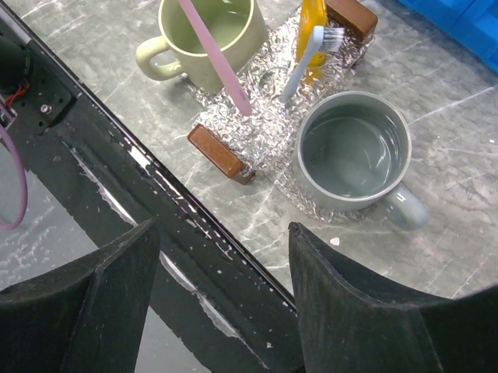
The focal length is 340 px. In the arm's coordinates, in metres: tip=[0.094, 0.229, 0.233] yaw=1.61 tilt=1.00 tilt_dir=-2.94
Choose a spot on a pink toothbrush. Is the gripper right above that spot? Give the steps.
Pink toothbrush: at (218, 60)
Where the gripper would land: (279, 224)
Gap right in the image ~ -0.024 m
Gap up in the image ~ 0.113 m
Image right, in the arm's axes = (cos(yaw), sin(yaw)) = (cos(1.61), sin(1.61)) = (-0.039, 0.999)
Image up, in the arm's axes = (-sin(yaw), cos(yaw)) = (-0.999, -0.039)
Move = gap right * image right + gap up * image up = -0.024 * (-0.039, 0.999) + 0.113 * (-0.999, -0.039) = (-0.112, -0.028) m
New position = tip + move = (0.094, 0.229) + (-0.112, -0.028) = (-0.018, 0.201) m
Length of the move = sqrt((-0.112)**2 + (-0.028)**2) = 0.115 m
Lined up (within 0.02 m)? 0.115 >= 0.02, so no
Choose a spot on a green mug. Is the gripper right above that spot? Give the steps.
Green mug: at (232, 17)
Where the gripper would land: (279, 224)
Gap right in the image ~ -0.049 m
Gap up in the image ~ 0.232 m
Image right, in the arm's axes = (cos(yaw), sin(yaw)) = (cos(1.61), sin(1.61)) = (-0.039, 0.999)
Image up, in the arm's axes = (-sin(yaw), cos(yaw)) = (-0.999, -0.039)
Move = gap right * image right + gap up * image up = -0.049 * (-0.039, 0.999) + 0.232 * (-0.999, -0.039) = (-0.230, -0.058) m
New position = tip + move = (0.094, 0.229) + (-0.230, -0.058) = (-0.136, 0.171) m
Length of the move = sqrt((-0.230)**2 + (-0.058)**2) = 0.237 m
Lined up (within 0.02 m)? 0.237 >= 0.02, so no
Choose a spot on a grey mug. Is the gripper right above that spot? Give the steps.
Grey mug: at (353, 144)
Where the gripper would land: (279, 224)
Gap right in the image ~ 0.077 m
Gap up in the image ~ 0.081 m
Image right, in the arm's axes = (cos(yaw), sin(yaw)) = (cos(1.61), sin(1.61)) = (-0.039, 0.999)
Image up, in the arm's axes = (-sin(yaw), cos(yaw)) = (-0.999, -0.039)
Move = gap right * image right + gap up * image up = 0.077 * (-0.039, 0.999) + 0.081 * (-0.999, -0.039) = (-0.084, 0.074) m
New position = tip + move = (0.094, 0.229) + (-0.084, 0.074) = (0.010, 0.303) m
Length of the move = sqrt((-0.084)**2 + 0.074**2) = 0.112 m
Lined up (within 0.02 m)? 0.112 >= 0.02, so no
